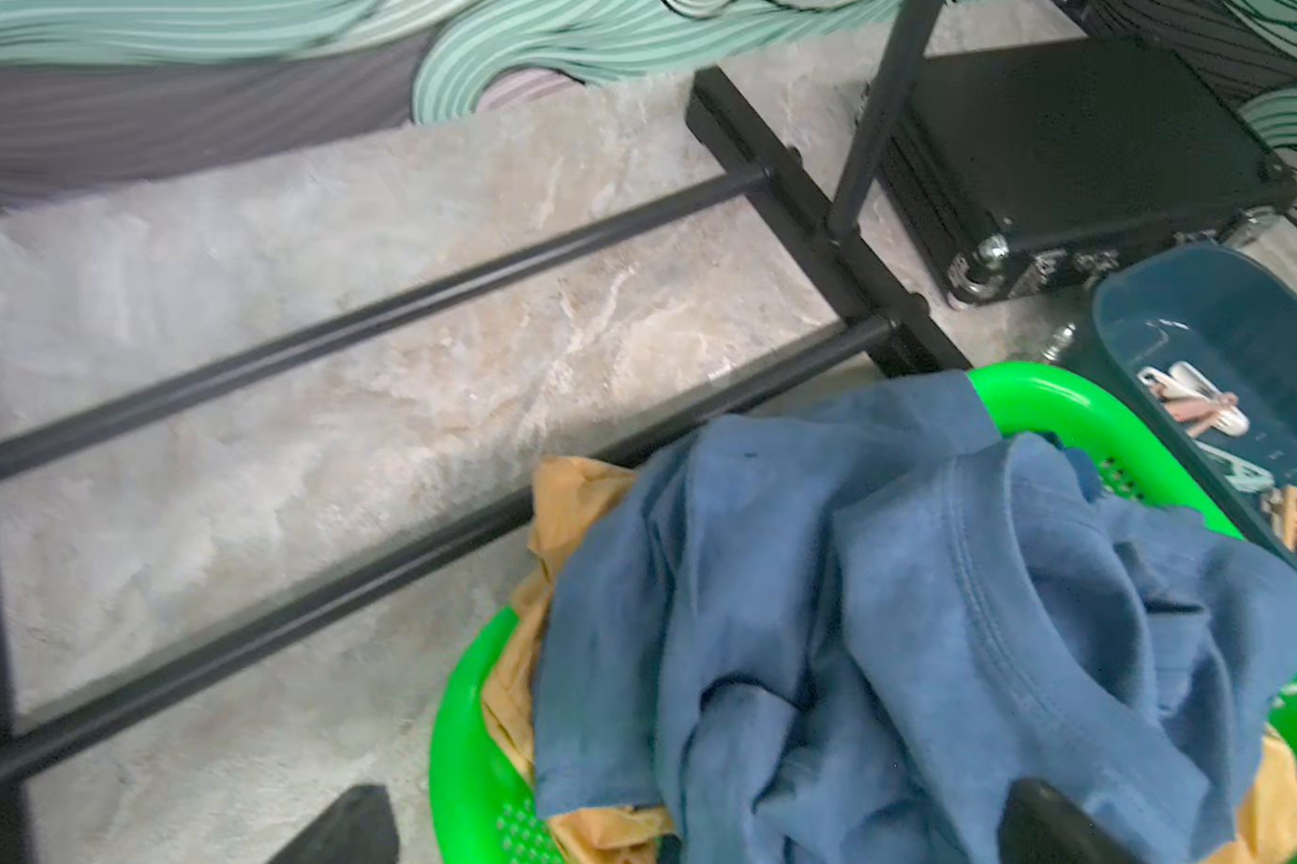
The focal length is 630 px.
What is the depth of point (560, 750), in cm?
25.8
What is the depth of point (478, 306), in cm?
45.4
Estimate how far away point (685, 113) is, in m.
0.56
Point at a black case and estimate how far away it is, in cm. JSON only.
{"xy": [1065, 157], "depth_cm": 48.7}
